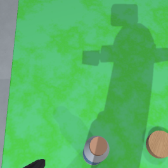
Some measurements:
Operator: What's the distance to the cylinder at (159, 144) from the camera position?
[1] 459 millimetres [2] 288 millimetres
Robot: 1
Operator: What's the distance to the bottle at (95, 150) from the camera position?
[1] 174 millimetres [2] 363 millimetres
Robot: 2
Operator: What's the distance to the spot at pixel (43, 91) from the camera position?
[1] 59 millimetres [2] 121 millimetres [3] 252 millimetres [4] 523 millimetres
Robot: 4
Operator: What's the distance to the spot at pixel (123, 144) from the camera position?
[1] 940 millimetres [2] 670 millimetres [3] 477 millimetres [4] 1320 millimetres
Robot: 3
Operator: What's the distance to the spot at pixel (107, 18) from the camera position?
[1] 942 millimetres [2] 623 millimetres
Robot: 2
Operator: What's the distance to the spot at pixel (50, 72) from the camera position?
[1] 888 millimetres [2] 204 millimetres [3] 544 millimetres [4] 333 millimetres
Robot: 3
